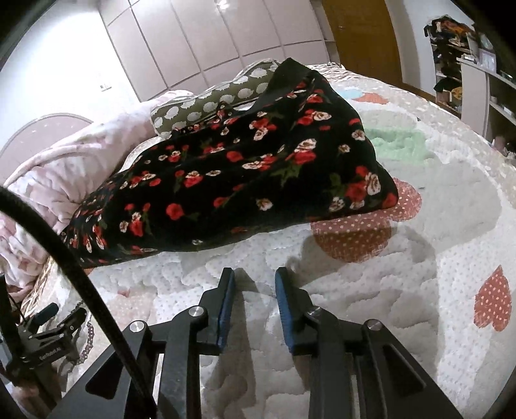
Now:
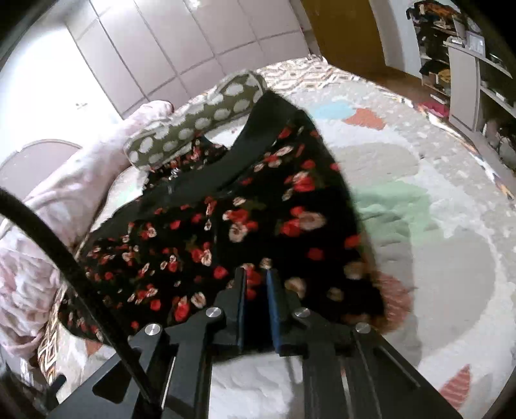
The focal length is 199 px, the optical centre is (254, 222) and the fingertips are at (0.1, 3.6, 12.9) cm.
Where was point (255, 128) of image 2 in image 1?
[275, 84]
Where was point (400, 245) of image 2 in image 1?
[402, 163]
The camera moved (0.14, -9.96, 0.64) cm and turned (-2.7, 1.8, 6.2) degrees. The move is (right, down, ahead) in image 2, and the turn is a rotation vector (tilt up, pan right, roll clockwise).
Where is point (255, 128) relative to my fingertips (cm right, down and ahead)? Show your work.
Match in image 1: (275, 84)
Lens distortion: too large to triangulate
Depth: about 22.3 cm
Right of the camera: about 0.1 cm
Down from the camera: about -11.4 cm
From the fingertips = (right, down, depth) - fingertips = (0.1, -11.4, 22.3) - (0.1, 3.6, 12.9) = (0.0, -15.0, 9.4) cm
Between the fingers? no
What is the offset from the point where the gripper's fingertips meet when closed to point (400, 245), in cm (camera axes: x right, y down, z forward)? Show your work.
Match in image 1: (402, 163)
Lens distortion: too large to triangulate
Depth: about 13.9 cm
Right of the camera: about 12.7 cm
Down from the camera: about 2.0 cm
From the fingertips = (right, down, depth) - fingertips = (12.7, 2.0, 13.9) - (0.1, 3.6, 12.9) = (12.6, -1.6, 1.0) cm
Between the fingers? no
